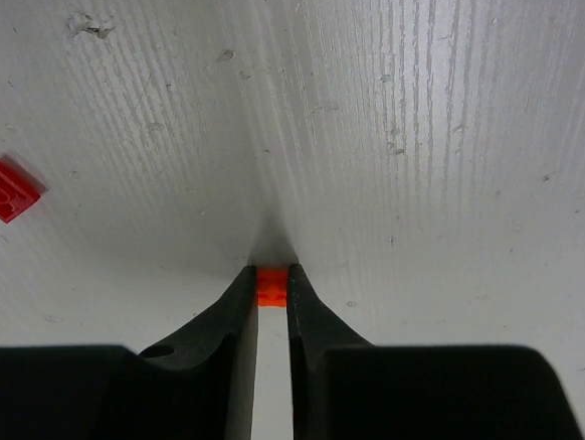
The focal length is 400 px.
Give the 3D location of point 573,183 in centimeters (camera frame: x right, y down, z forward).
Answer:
(9.3, -1.2, 13.1)

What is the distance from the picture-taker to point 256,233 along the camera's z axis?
139mm

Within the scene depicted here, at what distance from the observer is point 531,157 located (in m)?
0.12

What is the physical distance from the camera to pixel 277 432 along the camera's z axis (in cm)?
22.2

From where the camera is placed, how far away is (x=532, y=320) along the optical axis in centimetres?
17.2

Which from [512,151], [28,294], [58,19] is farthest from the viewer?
[28,294]

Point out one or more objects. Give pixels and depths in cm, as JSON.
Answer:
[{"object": "tiny orange plastic brick", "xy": [271, 290], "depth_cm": 14.8}]

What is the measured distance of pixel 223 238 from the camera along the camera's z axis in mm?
140

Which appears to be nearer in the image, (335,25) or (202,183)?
(335,25)

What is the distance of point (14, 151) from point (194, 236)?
0.197 feet

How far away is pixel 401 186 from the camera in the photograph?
13.0cm

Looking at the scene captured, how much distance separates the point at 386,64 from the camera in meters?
0.11

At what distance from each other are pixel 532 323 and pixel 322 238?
10.7 cm

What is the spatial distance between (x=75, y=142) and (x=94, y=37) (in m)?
0.03

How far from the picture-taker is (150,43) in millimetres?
102

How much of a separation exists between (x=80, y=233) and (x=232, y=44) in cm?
8.4

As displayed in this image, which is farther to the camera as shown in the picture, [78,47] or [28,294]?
[28,294]

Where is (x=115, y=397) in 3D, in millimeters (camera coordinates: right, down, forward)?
(-16, 16, 35)
